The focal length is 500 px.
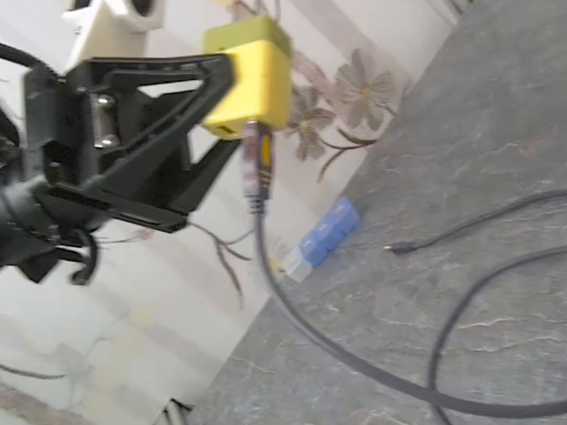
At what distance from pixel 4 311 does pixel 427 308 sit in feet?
1.747

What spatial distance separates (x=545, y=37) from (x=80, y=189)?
52.2cm

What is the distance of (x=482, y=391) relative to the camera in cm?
34.6

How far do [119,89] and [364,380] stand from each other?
31.8 cm

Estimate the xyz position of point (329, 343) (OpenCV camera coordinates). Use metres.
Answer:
(0.049, 0.128, 0.510)

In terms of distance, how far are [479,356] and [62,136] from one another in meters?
0.312

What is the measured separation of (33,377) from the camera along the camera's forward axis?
66.0 centimetres

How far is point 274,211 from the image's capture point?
2.510 feet

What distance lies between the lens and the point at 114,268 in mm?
687

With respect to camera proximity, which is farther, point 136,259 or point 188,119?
point 136,259

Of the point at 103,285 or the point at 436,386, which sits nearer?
the point at 436,386

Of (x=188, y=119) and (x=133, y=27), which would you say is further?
(x=133, y=27)

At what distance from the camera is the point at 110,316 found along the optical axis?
691mm

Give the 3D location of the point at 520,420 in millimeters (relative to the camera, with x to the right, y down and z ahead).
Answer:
(153, 127, 312)

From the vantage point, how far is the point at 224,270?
74.4 cm

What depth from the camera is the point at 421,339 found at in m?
0.424

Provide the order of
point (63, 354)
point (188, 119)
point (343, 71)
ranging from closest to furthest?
point (188, 119), point (63, 354), point (343, 71)

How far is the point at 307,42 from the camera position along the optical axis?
760mm

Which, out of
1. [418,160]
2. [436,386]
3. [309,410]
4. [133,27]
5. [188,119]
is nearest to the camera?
[188,119]

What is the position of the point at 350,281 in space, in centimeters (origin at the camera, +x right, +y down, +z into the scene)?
(7.7, 7.5, 56.1)

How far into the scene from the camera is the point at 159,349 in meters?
0.721

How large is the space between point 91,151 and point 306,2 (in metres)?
0.577

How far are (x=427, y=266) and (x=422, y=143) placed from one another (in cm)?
19.7
